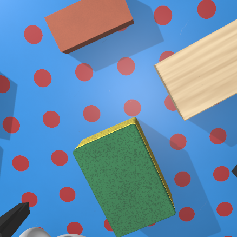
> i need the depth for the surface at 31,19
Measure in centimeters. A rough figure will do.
It's roughly 24cm from the lens.
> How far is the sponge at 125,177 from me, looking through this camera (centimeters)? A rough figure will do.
22cm from the camera.
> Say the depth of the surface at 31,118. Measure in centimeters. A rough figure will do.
Somewhere near 26cm.
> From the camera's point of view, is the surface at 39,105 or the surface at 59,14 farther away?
The surface at 39,105 is further.
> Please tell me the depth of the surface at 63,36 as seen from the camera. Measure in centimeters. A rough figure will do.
The camera is 22cm from the surface at 63,36.
